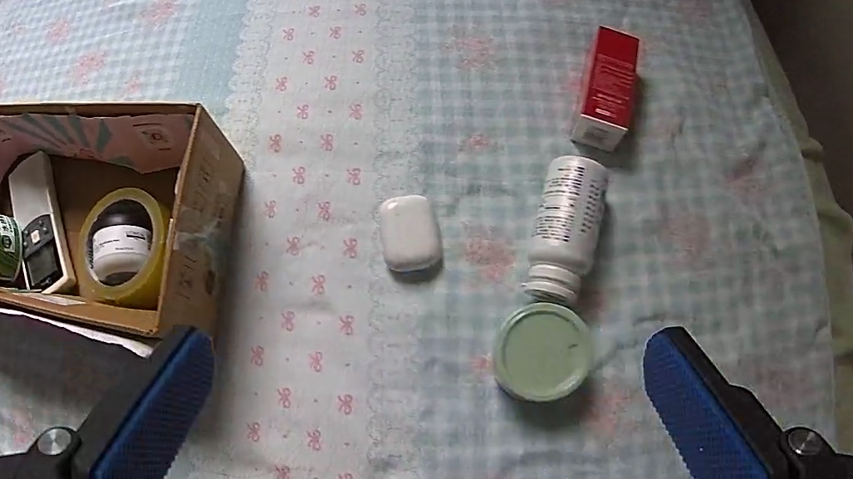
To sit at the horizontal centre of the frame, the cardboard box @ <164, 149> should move right.
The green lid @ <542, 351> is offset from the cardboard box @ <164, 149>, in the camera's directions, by 30.3 cm to the right, 14.6 cm down and 6.2 cm back.
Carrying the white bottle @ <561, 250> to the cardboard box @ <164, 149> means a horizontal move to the left in the frame.
